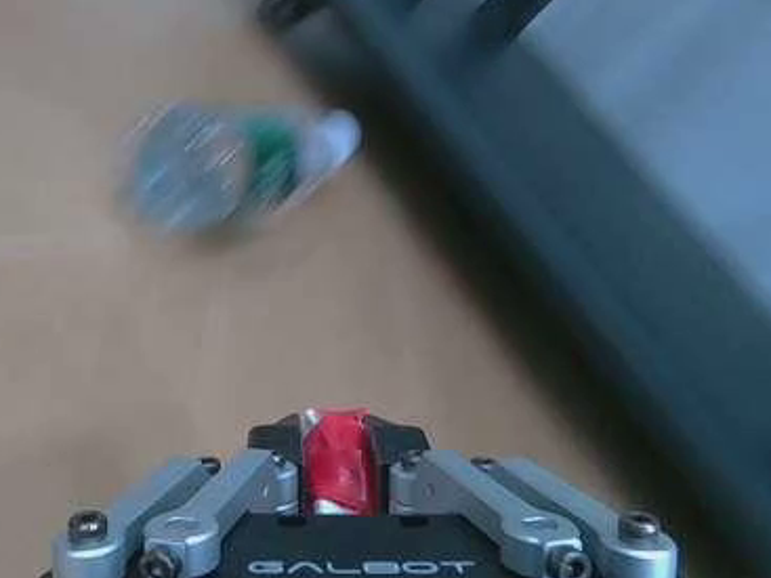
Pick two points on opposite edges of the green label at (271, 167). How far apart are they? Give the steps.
Real size ≈ 4.7 cm
Edge pixels: (269, 116), (273, 206)
Size in pixels = √((273 - 269)² + (206 - 116)²) = 90 px
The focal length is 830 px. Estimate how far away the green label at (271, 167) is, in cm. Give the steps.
Distance from the camera = focal length · real size / size in pixels = 830 · 4.7 / 90 = 43.3 cm
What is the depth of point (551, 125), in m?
0.71
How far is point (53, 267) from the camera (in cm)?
34.3
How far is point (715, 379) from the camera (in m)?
0.54
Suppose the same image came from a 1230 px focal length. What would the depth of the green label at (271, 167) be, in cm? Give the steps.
Distance from the camera = focal length · real size / size in pixels = 1230 · 4.7 / 90 = 64.2 cm
